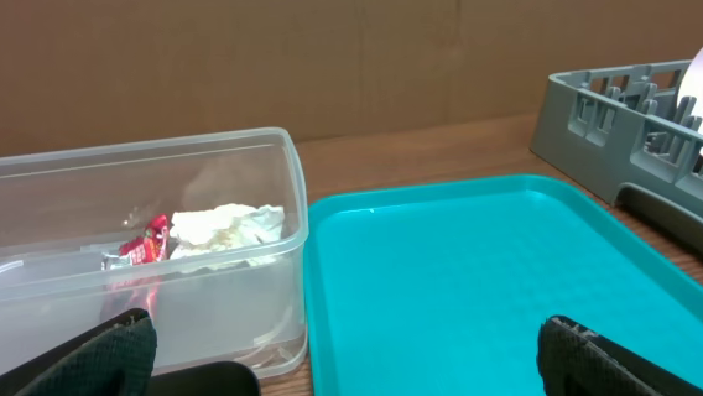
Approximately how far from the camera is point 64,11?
46.7 cm

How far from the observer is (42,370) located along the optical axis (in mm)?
64

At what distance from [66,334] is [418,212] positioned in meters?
0.321

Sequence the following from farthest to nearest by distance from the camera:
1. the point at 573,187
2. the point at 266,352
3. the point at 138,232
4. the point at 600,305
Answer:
the point at 573,187, the point at 138,232, the point at 600,305, the point at 266,352

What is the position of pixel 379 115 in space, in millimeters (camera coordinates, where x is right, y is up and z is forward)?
(43, 129, 626)

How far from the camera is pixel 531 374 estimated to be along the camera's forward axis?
10.62 inches

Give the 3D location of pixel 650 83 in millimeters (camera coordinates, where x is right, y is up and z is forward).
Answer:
(420, 161, 557)

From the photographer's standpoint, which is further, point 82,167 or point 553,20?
point 553,20

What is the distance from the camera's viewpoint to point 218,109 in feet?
1.865

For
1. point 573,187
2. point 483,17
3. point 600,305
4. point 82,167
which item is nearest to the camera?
point 600,305

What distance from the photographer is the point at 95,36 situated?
0.488 metres

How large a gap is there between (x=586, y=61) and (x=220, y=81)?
58.4cm

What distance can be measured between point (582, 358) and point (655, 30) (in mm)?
802

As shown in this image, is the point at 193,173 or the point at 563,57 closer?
the point at 193,173

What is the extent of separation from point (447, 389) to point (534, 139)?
1.346ft

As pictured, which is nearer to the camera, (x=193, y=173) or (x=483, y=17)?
(x=193, y=173)

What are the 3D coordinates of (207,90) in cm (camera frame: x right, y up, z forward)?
(-20.0, 14.9, 55.2)

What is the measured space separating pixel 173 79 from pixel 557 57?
58.8 cm

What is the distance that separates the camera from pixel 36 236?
0.383m

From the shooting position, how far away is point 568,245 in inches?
14.99

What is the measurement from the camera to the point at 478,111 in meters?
0.663

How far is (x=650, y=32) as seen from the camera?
0.659 m

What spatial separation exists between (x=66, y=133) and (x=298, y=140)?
319 millimetres
